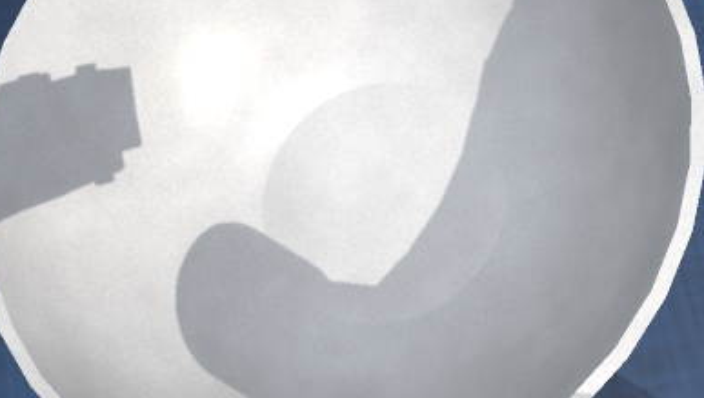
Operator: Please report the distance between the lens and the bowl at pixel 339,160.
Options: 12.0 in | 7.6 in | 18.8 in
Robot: 12.0 in
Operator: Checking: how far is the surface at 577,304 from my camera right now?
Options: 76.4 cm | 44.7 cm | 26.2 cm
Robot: 26.2 cm
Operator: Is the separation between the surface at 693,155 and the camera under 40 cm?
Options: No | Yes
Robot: Yes
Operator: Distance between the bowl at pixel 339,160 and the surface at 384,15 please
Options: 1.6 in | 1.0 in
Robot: 1.6 in
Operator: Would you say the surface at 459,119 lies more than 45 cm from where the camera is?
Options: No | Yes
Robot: No
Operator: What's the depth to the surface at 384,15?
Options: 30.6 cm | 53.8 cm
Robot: 30.6 cm
